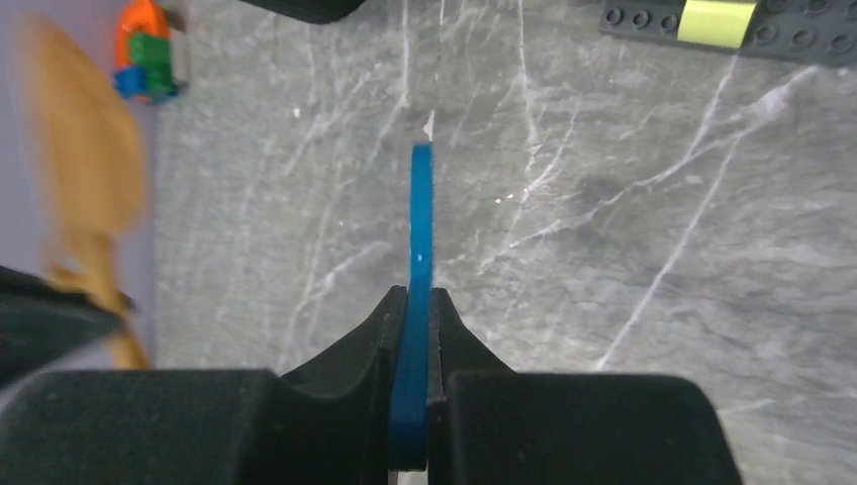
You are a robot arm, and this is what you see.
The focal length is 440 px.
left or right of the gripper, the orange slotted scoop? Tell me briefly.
Left, no doubt.
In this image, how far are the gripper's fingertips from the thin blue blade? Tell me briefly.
The fingertips are 6.1 cm from the thin blue blade.
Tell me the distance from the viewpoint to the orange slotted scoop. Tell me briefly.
I'd say 20.2 cm.
